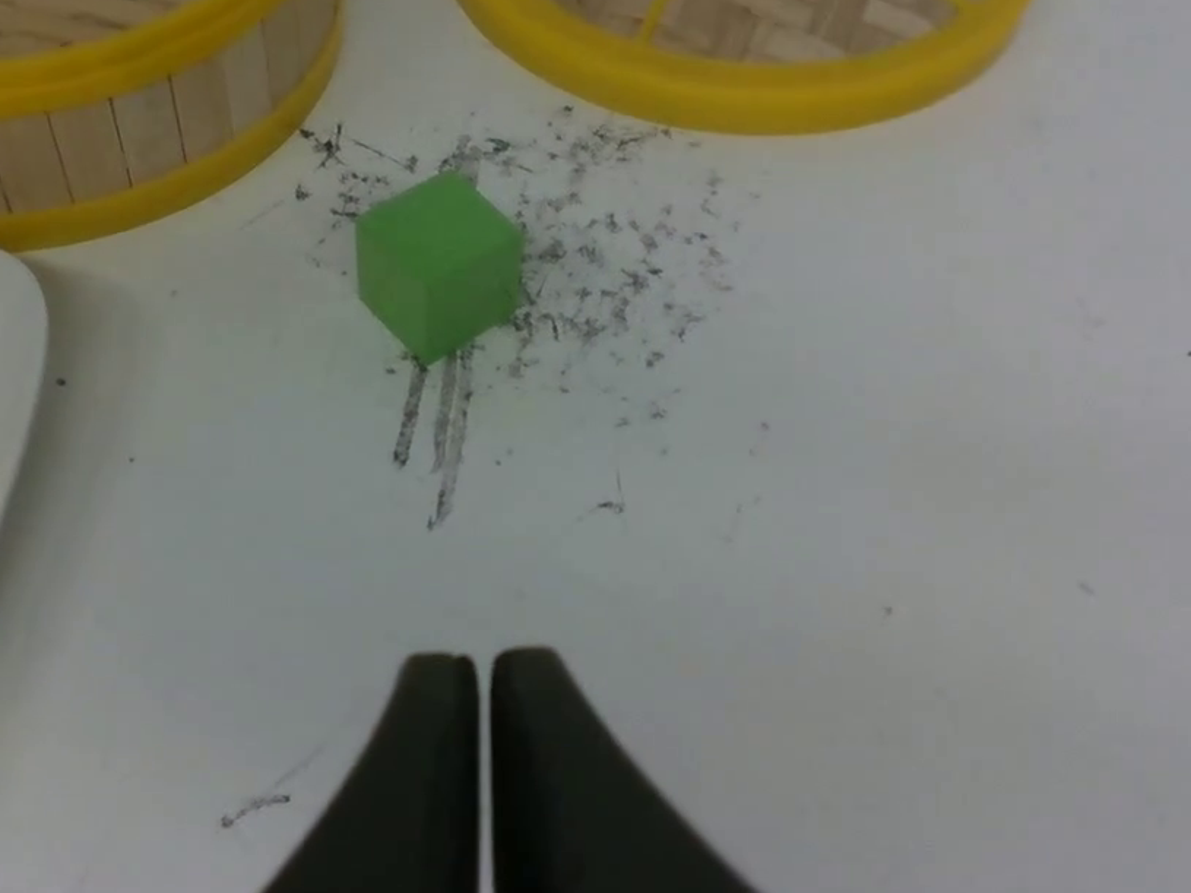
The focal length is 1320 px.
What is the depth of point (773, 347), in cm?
38.6
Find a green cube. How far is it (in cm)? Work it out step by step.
Position in the image: (439, 243)
Edges: (367, 306), (511, 222)
Span in the image = √((511 − 367)² + (306 − 222)²) = 167 px
Real span ≈ 5.0 cm
Depth = focal length × real span / span in the image = 1320 × 5.0 / 167 = 39.5 cm
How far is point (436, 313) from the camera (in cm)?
36.6
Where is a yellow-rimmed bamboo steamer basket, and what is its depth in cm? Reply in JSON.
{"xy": [10, 89], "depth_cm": 36.0}
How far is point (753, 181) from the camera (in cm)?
42.8
